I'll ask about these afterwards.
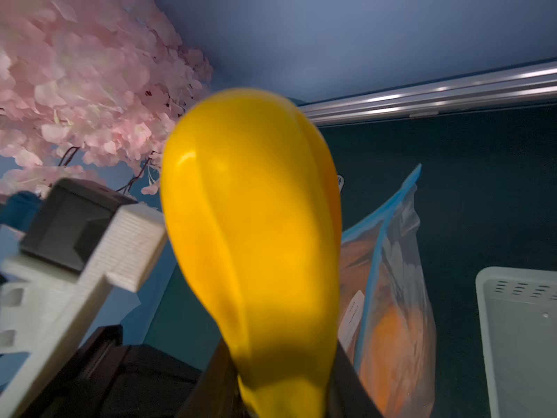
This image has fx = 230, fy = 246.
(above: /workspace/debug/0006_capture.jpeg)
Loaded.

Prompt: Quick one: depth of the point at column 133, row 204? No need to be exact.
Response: About 10 cm

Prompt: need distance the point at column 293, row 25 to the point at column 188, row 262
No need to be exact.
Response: About 44 cm

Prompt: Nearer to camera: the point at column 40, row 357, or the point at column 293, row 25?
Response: The point at column 40, row 357

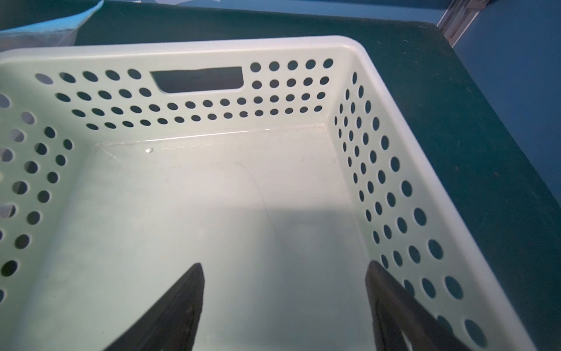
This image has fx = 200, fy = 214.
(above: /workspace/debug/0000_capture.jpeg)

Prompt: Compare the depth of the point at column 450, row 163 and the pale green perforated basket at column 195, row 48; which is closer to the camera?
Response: The pale green perforated basket at column 195, row 48

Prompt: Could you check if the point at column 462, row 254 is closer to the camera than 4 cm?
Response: No

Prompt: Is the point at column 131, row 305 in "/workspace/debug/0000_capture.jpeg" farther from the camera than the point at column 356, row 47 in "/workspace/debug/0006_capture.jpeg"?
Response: No

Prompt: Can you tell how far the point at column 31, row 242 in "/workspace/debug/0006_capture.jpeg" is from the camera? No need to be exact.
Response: About 9 cm

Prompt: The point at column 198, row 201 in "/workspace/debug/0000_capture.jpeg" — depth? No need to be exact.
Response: About 16 cm

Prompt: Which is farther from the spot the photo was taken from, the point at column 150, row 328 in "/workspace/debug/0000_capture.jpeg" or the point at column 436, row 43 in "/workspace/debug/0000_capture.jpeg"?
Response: The point at column 436, row 43 in "/workspace/debug/0000_capture.jpeg"

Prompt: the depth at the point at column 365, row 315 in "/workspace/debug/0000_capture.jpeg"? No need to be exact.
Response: About 13 cm

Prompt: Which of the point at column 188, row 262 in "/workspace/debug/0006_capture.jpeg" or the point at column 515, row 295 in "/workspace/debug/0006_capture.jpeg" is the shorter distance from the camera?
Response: The point at column 188, row 262 in "/workspace/debug/0006_capture.jpeg"

